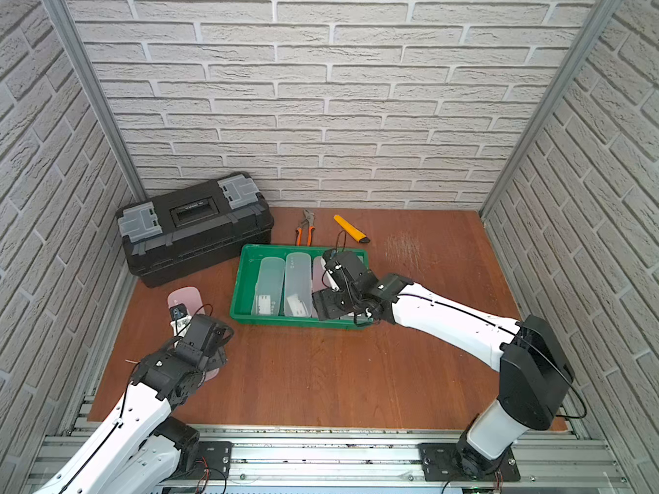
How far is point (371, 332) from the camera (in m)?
0.95
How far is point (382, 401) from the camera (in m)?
0.84
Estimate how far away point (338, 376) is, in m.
0.88
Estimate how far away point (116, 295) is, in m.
1.07
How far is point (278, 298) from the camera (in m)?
0.99
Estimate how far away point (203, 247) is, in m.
0.99
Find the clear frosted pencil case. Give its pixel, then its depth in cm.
(266, 301), 98.4 cm
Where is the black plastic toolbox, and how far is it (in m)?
(162, 236), 0.928 m
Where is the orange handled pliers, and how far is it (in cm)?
(310, 216), 120.5 cm
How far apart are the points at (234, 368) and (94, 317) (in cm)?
41.6
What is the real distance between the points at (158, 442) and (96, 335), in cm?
47.3
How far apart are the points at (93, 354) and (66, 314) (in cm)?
16.8
